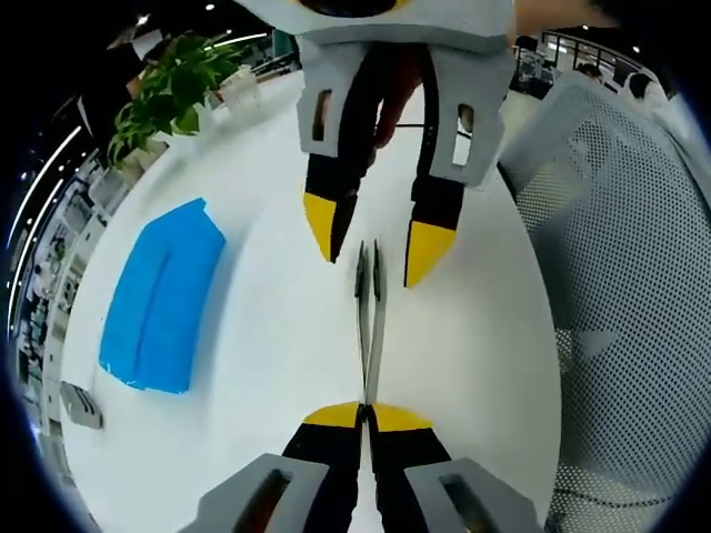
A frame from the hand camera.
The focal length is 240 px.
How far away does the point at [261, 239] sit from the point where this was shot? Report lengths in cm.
roughly 19.1 cm
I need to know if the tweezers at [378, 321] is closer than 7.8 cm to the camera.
nope
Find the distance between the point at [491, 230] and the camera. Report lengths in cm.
roughly 16.4 cm
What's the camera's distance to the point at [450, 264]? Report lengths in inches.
roughly 6.1 in
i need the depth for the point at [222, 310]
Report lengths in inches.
roughly 6.4 in
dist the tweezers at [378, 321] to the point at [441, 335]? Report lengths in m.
roughly 0.040 m
